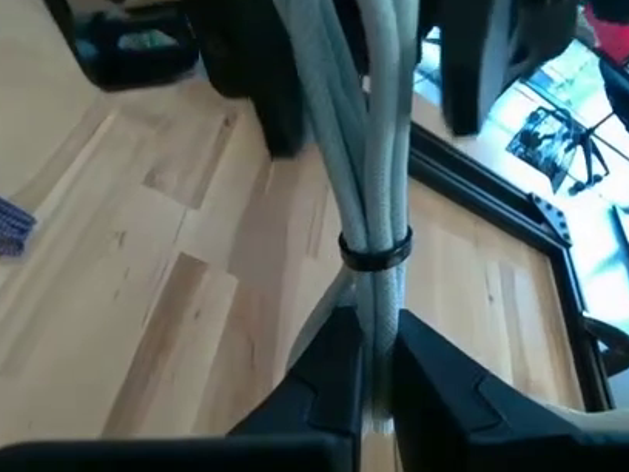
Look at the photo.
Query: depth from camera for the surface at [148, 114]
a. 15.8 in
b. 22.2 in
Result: a
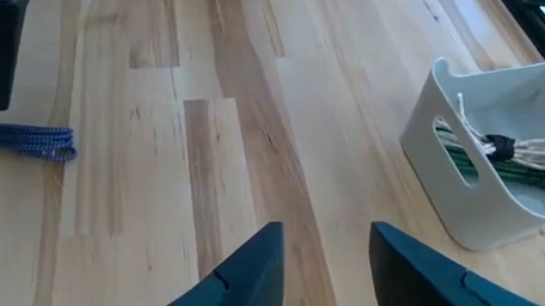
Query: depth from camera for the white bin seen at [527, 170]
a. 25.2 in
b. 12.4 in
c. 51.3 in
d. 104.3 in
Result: b
